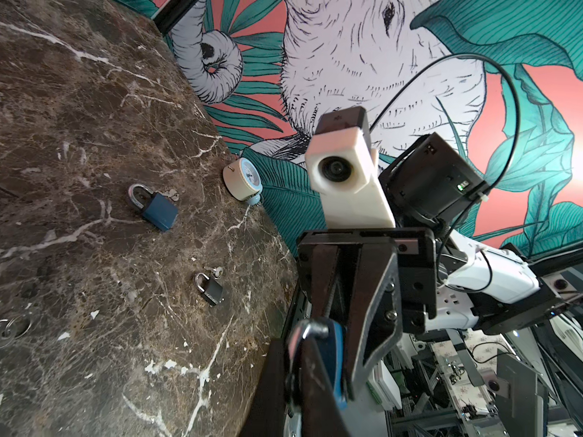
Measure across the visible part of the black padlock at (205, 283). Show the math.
Physical span ≈ 5.5 cm
Edges: (196, 274), (220, 300)
Span in pixels = sqrt((220 - 196)^2 + (300 - 274)^2) = 35 px
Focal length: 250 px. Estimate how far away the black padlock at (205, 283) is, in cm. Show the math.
Distance = focal length * physical span / span in pixels = 250 * 5.5 / 35 = 39.3 cm
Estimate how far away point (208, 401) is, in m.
0.31
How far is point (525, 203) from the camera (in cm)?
62.1
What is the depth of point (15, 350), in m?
0.19
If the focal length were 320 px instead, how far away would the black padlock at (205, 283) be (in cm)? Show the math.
Distance = focal length * physical span / span in pixels = 320 * 5.5 / 35 = 50.3 cm
